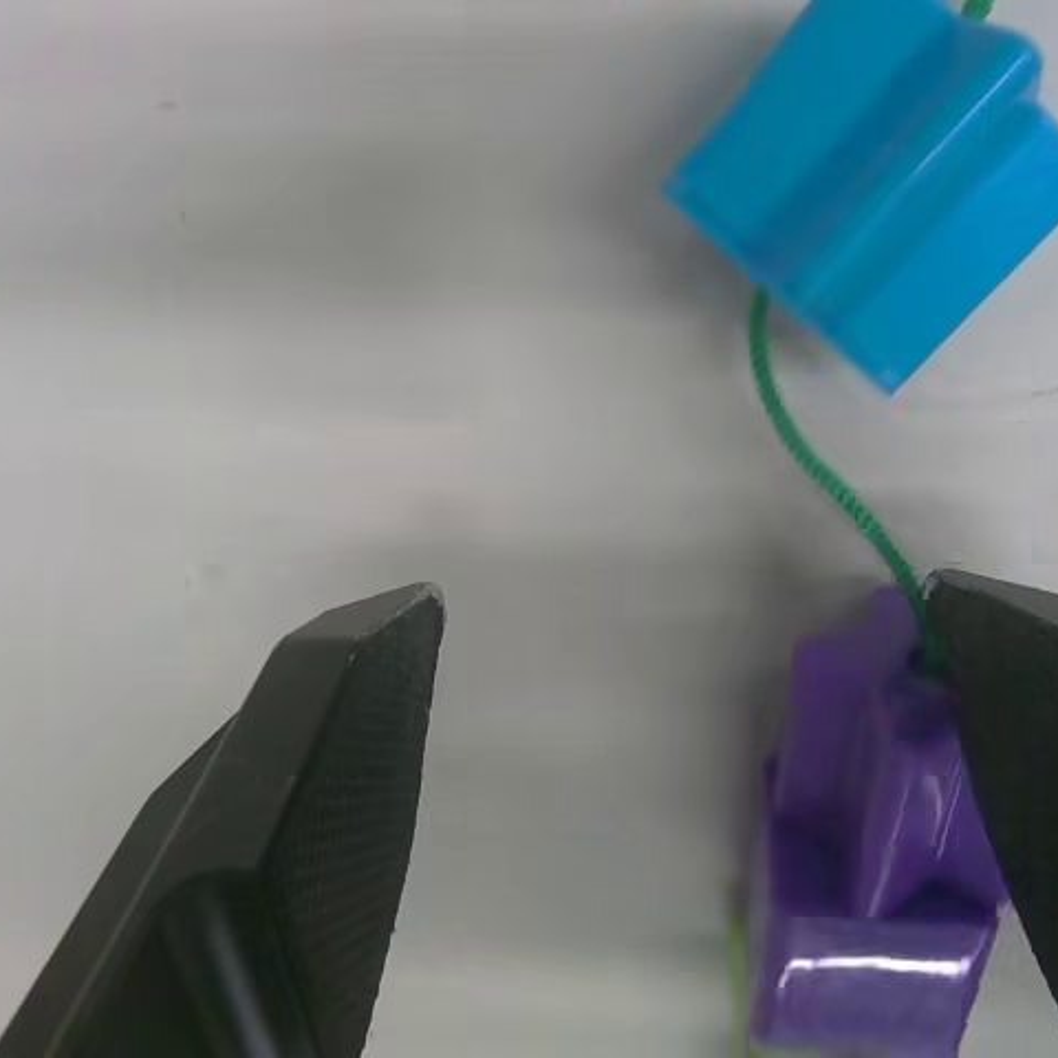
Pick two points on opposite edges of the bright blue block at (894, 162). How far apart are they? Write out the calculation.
True span ≈ 2.9 cm
Edges: (777, 49), (1008, 272)
Span in the image = √((1008 - 777)² + (272 - 49)²) = 321 px
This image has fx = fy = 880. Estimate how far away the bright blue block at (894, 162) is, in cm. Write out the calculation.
Depth = focal length × true span / span in the image = 880 × 2.9 / 321 = 8.0 cm
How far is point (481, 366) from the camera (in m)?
0.111
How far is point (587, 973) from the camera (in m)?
0.139
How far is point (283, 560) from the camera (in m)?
0.124
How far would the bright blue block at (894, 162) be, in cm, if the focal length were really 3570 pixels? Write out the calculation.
Depth = focal length × true span / span in the image = 3570 × 2.9 / 321 = 32.3 cm
